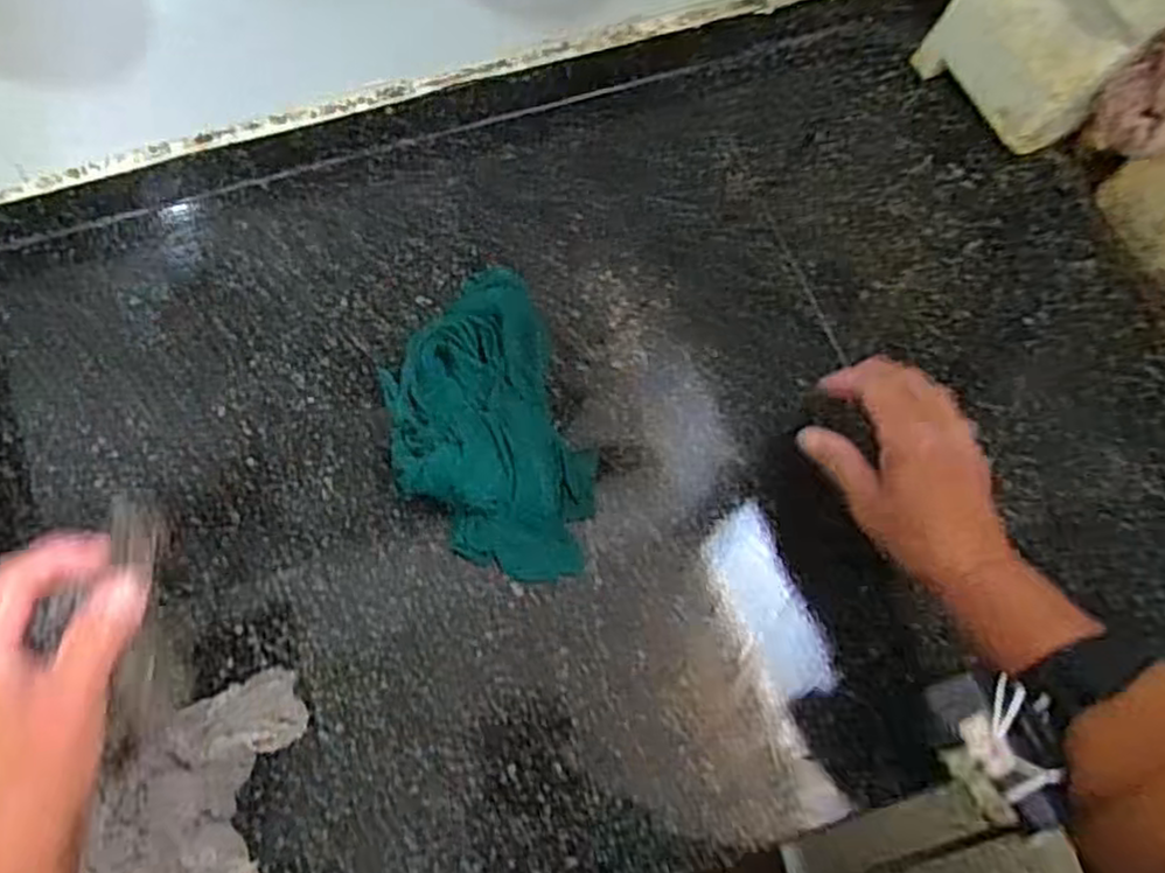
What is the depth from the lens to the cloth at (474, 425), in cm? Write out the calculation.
Edges: (464, 283), (577, 574)
Actual size across the line of sight ≈ 19.3 cm
Size in pixels = sqrt((577 - 464)^2 + (574 - 283)^2) = 312 px
Focal length ≈ 810 px
Distance from the camera = focal length * actual size / size in pixels = 810 * 19.3 / 312 = 50.1 cm
